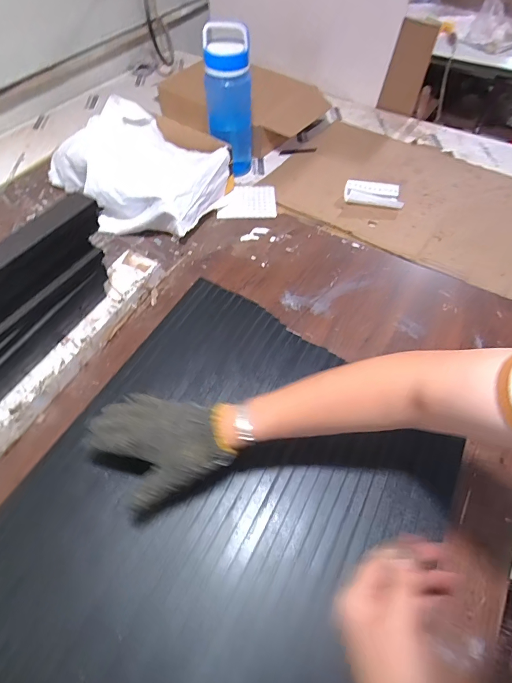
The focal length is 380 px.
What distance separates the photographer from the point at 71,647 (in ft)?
1.236

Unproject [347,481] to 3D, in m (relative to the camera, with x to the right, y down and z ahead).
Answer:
(0.113, 0.172, 0.469)

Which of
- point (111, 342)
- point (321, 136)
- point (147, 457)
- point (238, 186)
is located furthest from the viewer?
point (321, 136)

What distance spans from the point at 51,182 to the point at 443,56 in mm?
1283

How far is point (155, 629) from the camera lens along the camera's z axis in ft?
1.278

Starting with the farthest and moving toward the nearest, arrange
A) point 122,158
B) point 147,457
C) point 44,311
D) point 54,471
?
point 122,158
point 44,311
point 54,471
point 147,457

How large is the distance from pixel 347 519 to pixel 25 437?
0.459 meters

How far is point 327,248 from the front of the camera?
2.560 feet

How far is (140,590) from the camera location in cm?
40.7

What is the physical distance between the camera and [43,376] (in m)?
0.563

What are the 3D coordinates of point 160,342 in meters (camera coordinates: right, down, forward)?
(-0.144, 0.002, 0.574)

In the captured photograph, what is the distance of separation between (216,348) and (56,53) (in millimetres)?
1411

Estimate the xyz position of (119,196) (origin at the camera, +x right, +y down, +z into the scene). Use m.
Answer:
(-0.273, -0.290, 0.759)

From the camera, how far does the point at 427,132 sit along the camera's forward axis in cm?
103.0

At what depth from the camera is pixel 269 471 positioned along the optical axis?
0.478 m

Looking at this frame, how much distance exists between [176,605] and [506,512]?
41.3 centimetres

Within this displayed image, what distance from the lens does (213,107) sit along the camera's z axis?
2.902 feet

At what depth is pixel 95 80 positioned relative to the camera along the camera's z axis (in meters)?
1.437

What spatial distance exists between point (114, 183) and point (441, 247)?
0.669 m

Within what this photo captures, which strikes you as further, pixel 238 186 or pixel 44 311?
pixel 238 186

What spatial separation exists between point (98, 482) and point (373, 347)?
0.462 m

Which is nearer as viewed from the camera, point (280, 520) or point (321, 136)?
point (280, 520)

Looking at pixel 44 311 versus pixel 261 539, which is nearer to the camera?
pixel 261 539
